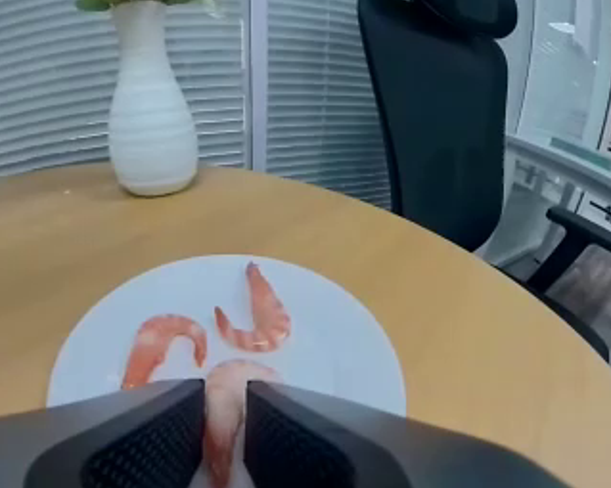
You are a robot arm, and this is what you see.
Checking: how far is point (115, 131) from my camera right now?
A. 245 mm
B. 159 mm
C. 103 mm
A

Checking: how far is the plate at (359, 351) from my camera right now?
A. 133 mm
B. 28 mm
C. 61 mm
A

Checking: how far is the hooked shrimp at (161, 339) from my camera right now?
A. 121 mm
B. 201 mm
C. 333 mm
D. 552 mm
A

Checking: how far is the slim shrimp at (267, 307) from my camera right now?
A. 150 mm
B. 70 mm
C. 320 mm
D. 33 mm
A

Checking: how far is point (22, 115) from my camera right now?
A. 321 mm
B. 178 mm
A

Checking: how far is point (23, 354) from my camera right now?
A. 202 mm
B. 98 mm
B

